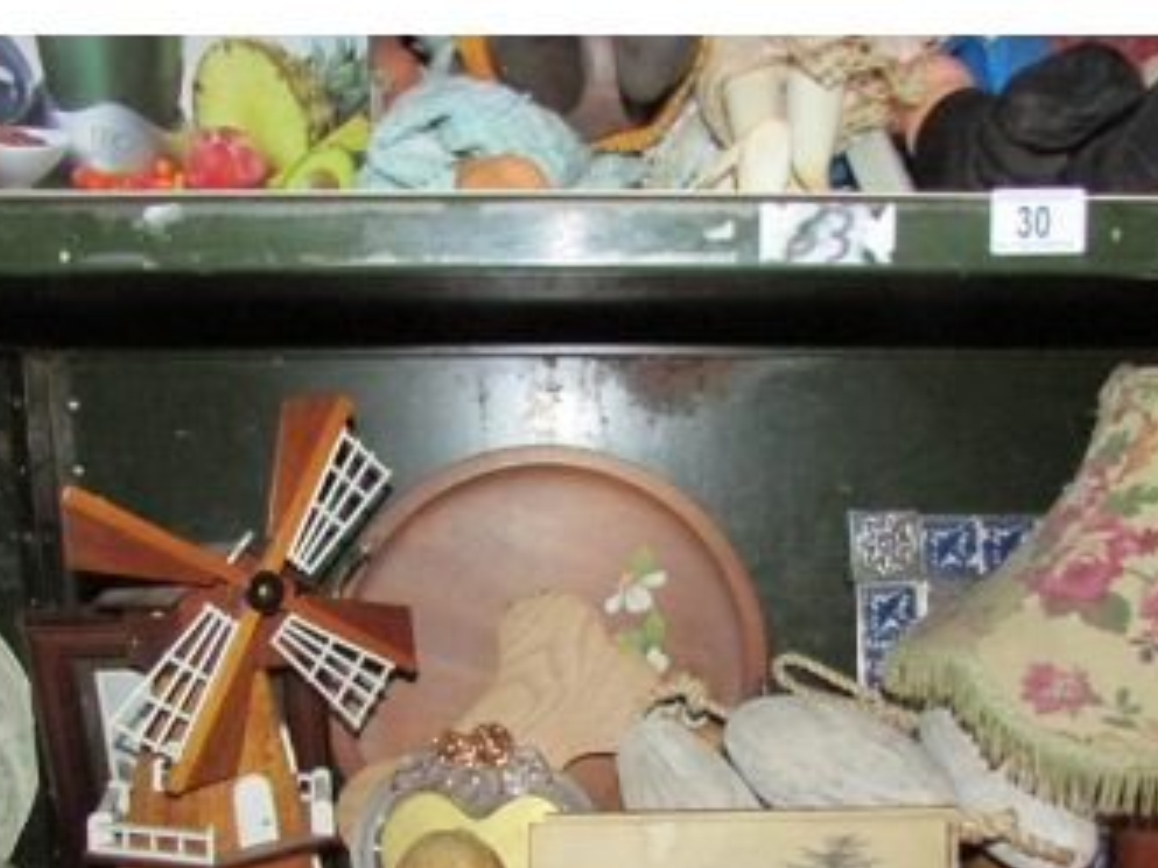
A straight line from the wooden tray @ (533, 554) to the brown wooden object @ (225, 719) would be 0.31 metres long.
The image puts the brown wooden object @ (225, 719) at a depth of 0.94 metres.
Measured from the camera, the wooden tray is 1.16 metres away.
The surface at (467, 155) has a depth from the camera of 0.83 metres.
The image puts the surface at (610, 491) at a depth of 1.15 metres.
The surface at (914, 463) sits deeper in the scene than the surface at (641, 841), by 0.35 metres.
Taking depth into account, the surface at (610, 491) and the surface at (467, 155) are 0.36 metres apart.
